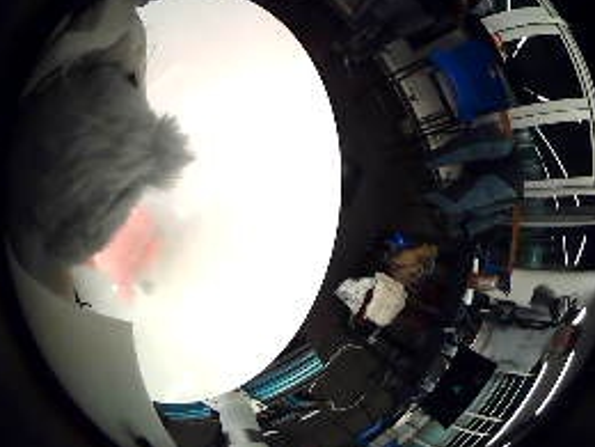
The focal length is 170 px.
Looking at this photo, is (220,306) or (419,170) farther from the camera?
(419,170)

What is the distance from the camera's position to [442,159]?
32.64 inches

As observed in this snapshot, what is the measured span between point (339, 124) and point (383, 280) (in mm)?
1216

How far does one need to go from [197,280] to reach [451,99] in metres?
1.45

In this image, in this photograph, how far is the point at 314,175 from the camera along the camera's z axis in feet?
1.00

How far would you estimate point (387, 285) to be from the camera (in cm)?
103.4

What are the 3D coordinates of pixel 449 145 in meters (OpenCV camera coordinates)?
(0.996, -0.486, 0.774)

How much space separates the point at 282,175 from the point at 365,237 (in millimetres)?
1210

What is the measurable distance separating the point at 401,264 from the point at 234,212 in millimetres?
1019

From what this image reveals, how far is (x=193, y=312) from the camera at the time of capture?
0.815ft

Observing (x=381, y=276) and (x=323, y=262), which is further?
(x=381, y=276)

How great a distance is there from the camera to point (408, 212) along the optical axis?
155.5 cm

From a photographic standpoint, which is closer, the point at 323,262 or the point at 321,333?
the point at 323,262

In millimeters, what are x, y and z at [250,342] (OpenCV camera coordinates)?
(-93, 228, 289)

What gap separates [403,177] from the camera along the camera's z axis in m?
1.51

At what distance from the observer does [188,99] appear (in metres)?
0.21

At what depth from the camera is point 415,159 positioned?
1.14 m

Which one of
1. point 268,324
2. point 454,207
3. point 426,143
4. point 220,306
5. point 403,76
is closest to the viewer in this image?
point 220,306

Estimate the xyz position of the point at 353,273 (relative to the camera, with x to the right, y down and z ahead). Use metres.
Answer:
(0.439, 0.411, 1.304)

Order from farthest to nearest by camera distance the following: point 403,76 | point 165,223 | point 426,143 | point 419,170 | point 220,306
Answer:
point 419,170
point 426,143
point 403,76
point 220,306
point 165,223

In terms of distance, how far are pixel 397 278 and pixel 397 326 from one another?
956mm

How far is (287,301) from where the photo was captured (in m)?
0.31

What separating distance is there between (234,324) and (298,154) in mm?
323
